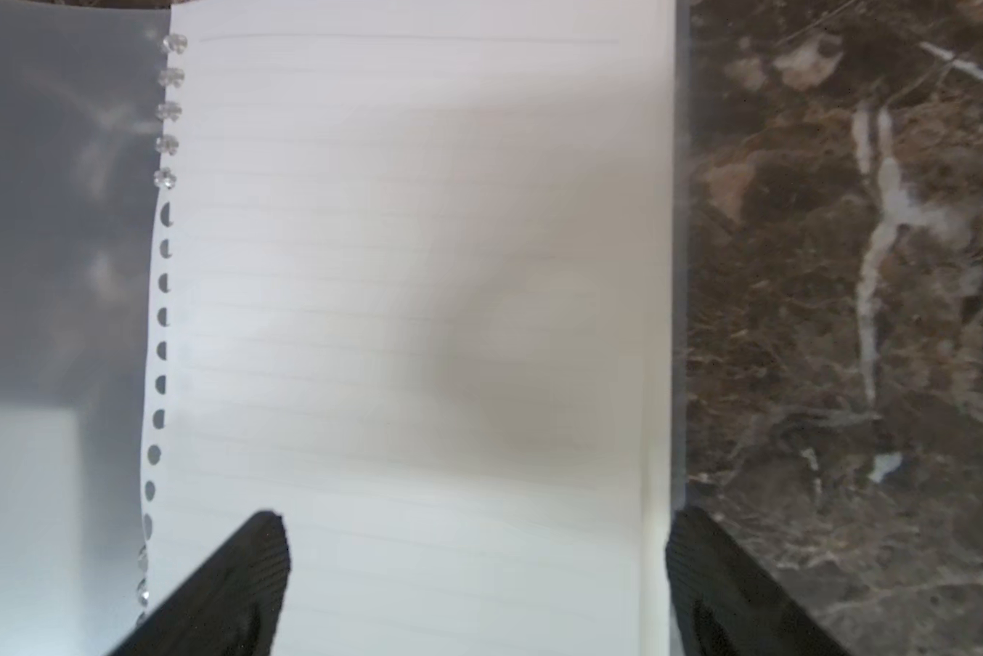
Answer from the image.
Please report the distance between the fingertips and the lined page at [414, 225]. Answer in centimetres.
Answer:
Right now, the lined page at [414, 225] is 7.9 centimetres from the gripper tips.
